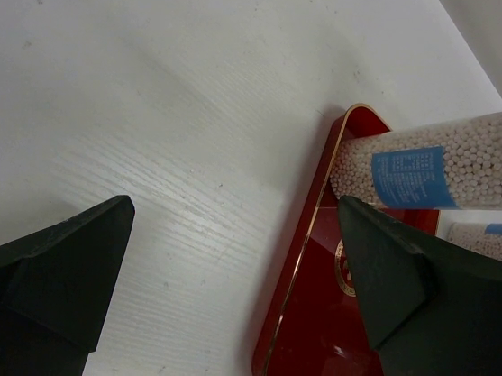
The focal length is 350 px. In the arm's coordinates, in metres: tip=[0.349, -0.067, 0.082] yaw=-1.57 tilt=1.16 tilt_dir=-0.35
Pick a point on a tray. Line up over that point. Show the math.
Tray: pixel (312, 335)
Going straight down, the gripper lands at: (162, 209)
Error right in the image ~ 0.122 m
Error up in the image ~ -0.092 m
Image right, in the arm's axes = (cos(yaw), sin(yaw)) = (cos(-1.57), sin(-1.57)) = (0.001, -1.000)
Image up, in the arm's axes = (-sin(yaw), cos(yaw)) = (1.000, 0.001)
Move = error right * image right + error up * image up = 0.122 * (0.001, -1.000) + (-0.092) * (1.000, 0.001) = (-0.092, -0.122) m
Target = tip + move = (0.349, -0.067) + (-0.092, -0.122) = (0.257, -0.189) m
Distance to move = sqrt((-0.092)**2 + (-0.122)**2) = 0.153 m
Lined up before moving (within 0.02 m)? 0.153 >= 0.02, so no
